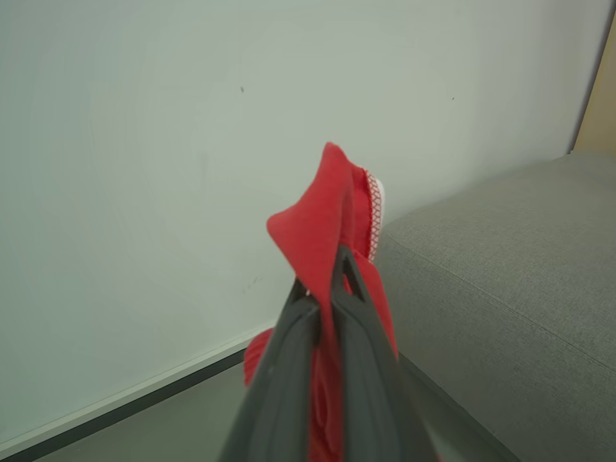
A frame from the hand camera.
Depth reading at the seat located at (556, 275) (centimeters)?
about 44.1cm

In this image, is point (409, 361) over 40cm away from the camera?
yes

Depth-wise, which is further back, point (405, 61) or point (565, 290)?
point (405, 61)

